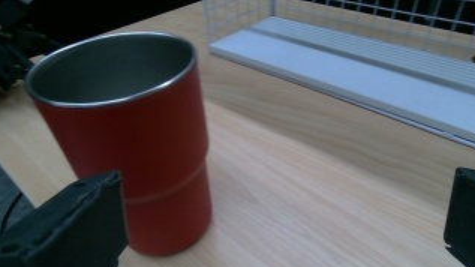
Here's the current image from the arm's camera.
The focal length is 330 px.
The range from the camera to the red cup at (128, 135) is 15.3 cm.
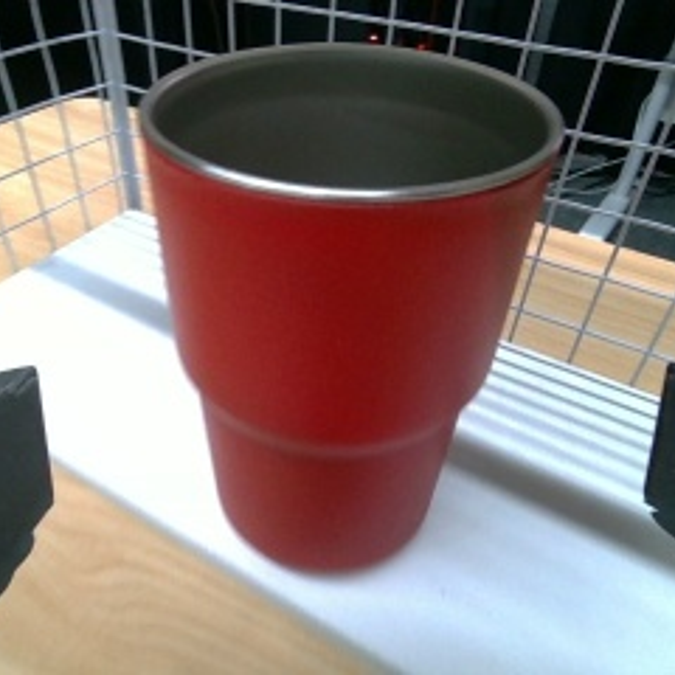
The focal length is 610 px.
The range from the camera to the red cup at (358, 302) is 10.9 cm.
